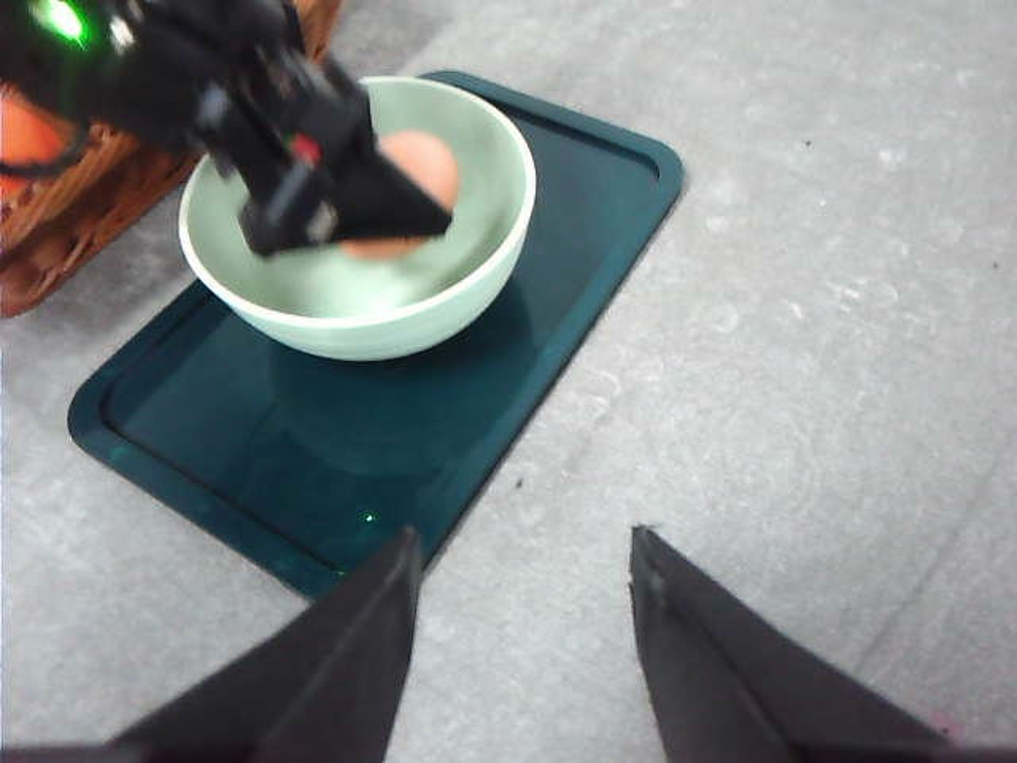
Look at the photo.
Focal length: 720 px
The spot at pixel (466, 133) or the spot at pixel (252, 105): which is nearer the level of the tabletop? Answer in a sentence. Of the spot at pixel (466, 133) and the spot at pixel (252, 105), the spot at pixel (466, 133) is lower.
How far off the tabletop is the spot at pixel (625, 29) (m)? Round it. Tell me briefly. The spot at pixel (625, 29) is 0.00 metres above the tabletop.
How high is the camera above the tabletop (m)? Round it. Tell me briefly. The camera is 0.25 metres above the tabletop.
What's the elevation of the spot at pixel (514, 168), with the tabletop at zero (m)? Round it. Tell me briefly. The spot at pixel (514, 168) is 0.06 metres above the tabletop.
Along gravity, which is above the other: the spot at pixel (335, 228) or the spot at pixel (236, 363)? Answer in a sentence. Of the spot at pixel (335, 228) and the spot at pixel (236, 363), the spot at pixel (335, 228) is higher.
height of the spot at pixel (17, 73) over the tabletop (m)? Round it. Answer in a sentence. Measured up from the tabletop, the spot at pixel (17, 73) is at 0.13 metres.
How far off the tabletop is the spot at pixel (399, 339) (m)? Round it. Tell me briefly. The spot at pixel (399, 339) is 0.05 metres above the tabletop.
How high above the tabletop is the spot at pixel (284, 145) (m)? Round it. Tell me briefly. The spot at pixel (284, 145) is 0.10 metres above the tabletop.
